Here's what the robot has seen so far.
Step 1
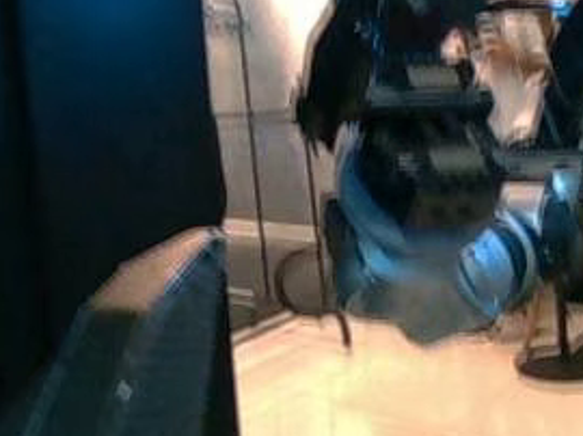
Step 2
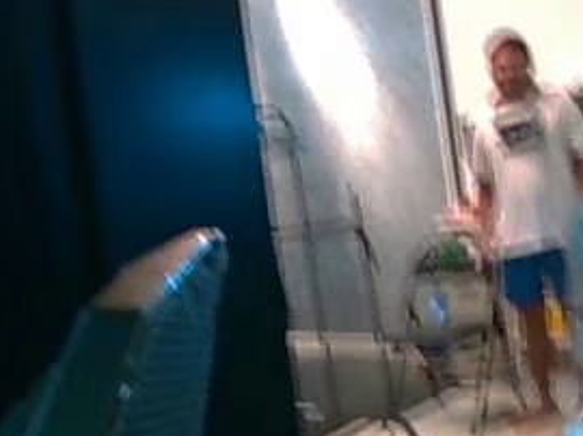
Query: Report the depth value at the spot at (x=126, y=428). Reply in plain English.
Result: It's 7.8 cm away.
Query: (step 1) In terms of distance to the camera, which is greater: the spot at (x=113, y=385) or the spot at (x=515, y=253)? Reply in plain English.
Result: Probably the spot at (x=515, y=253).
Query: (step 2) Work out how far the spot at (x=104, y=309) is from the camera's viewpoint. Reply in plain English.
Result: I'd say 8.9 cm.
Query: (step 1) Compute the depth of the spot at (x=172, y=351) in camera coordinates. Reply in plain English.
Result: Approximately 9.0 cm.
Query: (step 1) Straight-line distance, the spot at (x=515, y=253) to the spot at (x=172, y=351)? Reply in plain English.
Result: Estimated: 57.7 cm.
